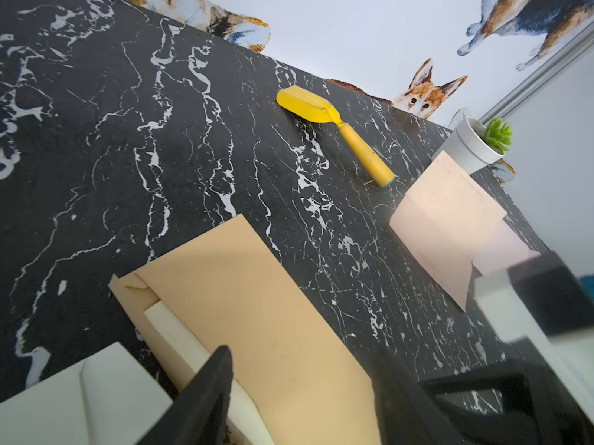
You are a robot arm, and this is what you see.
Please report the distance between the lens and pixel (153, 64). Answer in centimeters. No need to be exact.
28 centimeters
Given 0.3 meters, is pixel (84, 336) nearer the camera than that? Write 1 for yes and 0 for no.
1
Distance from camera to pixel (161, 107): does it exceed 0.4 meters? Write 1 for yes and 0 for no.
0
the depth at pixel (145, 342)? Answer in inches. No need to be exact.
6 inches
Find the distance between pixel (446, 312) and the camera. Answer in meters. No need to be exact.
0.29 meters
